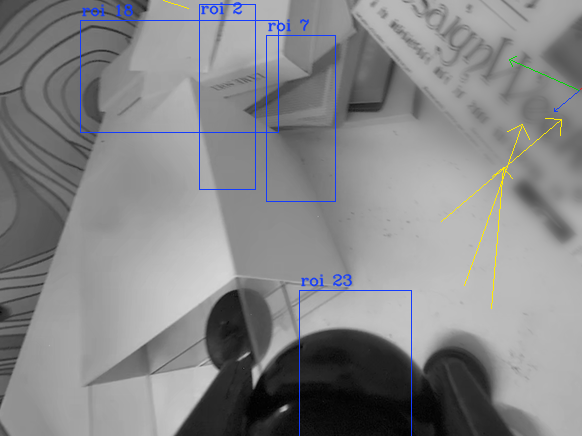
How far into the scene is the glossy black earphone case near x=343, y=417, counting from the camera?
~7.6 cm
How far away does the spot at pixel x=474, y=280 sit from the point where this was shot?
~25.7 cm
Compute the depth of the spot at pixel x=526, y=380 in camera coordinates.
~22.6 cm
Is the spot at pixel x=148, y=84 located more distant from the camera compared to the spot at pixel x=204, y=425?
yes
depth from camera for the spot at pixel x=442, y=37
~23.4 cm
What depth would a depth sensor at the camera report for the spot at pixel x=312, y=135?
~38.7 cm
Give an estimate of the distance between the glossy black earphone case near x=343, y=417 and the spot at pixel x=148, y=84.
~50.9 cm
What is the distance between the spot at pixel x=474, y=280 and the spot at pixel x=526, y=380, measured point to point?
~6.9 cm
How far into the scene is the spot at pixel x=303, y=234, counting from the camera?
~30.1 cm
